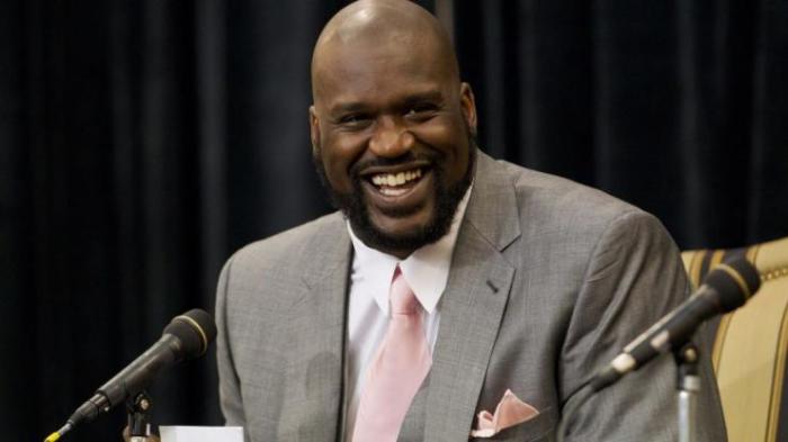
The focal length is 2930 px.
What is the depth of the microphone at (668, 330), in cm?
385.7
